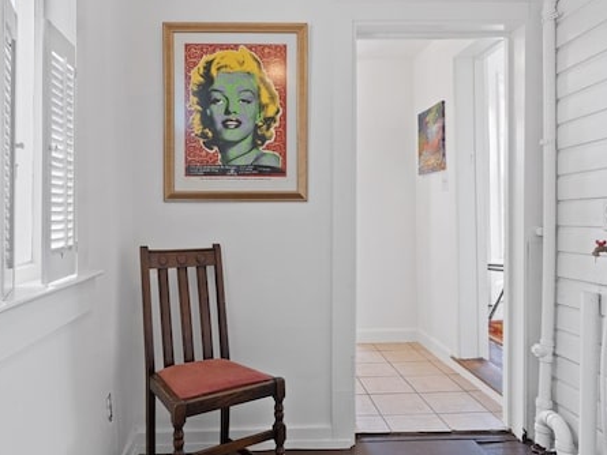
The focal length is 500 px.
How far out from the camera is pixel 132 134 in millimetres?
2404

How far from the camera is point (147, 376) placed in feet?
6.94

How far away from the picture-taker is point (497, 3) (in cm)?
257

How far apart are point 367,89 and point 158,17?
2.52 metres

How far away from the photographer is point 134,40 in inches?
94.6

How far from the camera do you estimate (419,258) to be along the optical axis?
4.55 metres

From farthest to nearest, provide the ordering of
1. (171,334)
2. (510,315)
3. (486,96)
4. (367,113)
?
(367,113) → (486,96) → (510,315) → (171,334)

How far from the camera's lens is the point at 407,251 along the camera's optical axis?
4624 mm

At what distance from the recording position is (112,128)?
2.14 m

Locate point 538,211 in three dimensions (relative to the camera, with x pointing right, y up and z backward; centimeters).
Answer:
(115, 8, -255)

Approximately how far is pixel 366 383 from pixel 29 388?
8.15 ft

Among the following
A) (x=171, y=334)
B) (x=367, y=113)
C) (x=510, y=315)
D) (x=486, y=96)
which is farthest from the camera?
(x=367, y=113)

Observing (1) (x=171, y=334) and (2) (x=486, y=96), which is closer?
(1) (x=171, y=334)

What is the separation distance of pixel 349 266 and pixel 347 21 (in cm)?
121

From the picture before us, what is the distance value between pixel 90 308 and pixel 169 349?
48cm

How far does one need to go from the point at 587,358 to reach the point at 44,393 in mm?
2027

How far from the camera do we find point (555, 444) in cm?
232

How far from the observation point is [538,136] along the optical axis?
100 inches

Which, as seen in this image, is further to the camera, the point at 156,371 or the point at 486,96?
the point at 486,96

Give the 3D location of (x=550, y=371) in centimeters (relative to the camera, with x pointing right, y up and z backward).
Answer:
(116, -68, -243)

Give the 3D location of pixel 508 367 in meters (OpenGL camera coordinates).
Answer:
(1.06, -0.73, -2.67)

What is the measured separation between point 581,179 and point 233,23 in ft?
5.76

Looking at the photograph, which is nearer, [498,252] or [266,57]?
[266,57]
